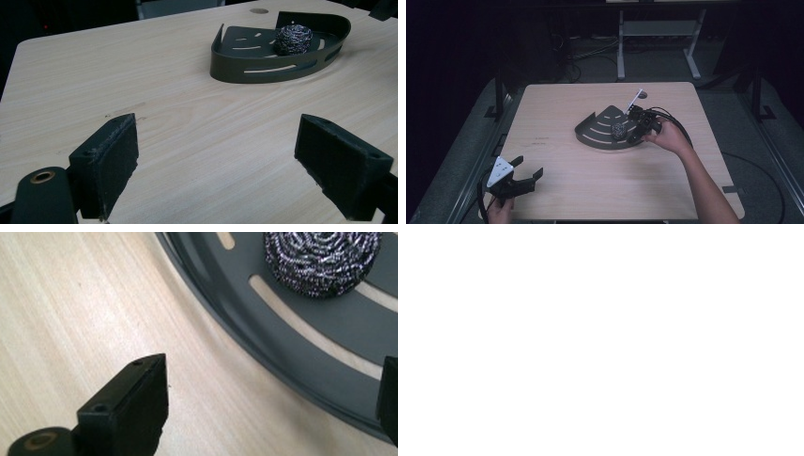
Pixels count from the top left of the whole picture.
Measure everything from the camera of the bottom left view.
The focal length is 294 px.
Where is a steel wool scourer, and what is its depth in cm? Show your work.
Position in the image: (322, 240)
Edges: (265, 242), (379, 242)
Span in pixels = 379 - 265 = 114 px
Real span ≈ 5.5 cm
Depth = focal length × real span / span in pixels = 294 × 5.5 / 114 = 14.2 cm
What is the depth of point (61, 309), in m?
0.19
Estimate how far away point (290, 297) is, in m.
0.18
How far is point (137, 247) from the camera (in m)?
0.18
